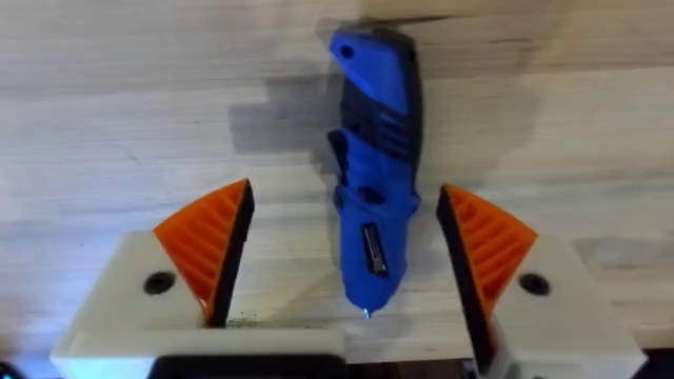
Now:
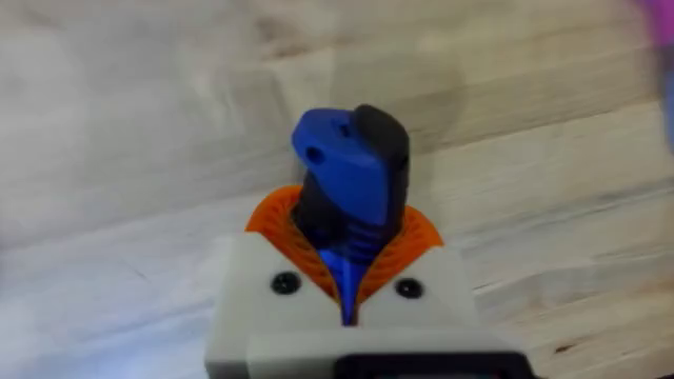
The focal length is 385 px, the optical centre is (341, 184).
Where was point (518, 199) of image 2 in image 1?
[616, 153]
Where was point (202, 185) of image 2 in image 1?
[211, 60]
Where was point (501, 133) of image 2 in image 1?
[638, 61]
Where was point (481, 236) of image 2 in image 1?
[551, 187]
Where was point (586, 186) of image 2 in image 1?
out of view
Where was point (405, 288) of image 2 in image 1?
on the gripper
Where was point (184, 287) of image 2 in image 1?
[181, 181]
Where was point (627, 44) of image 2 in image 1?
out of view
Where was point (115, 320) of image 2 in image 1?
[99, 202]
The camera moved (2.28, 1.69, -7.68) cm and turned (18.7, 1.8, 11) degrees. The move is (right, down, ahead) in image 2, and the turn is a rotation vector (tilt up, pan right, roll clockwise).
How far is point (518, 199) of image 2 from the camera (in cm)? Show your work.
In image 1: (616, 153)
Lens distortion: small
Without the rotation = (616, 153) rotated by (-18.7, -1.8, -11) degrees = (601, 228)
Parallax in x = 601 - 518 = 83 px
Pixels from centre = 601 - 341 = 260 px
Depth = (focal length * move right - pixels from centre * move ahead) / parallax = (385 * 2.28 - 260 * (-7.68)) / 83 = (877.8 - (-1996.8)) / 83 = 2874.6 / 83 = 34.6 cm
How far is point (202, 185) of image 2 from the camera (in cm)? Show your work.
In image 1: (211, 60)
Lens distortion: small
Without the rotation = (211, 60) rotated by (-18.7, -1.8, -11) degrees = (194, 215)
Parallax in y = 215 - 185 = 30 px
Pixels from centre = 215 - 184 = 31 px
Depth = (focal length * move down - pixels from centre * move ahead) / parallax = (385 * 1.69 - 31 * (-7.68)) / 30 = (650.65 - (-238.08)) / 30 = 888.73 / 30 = 29.6 cm
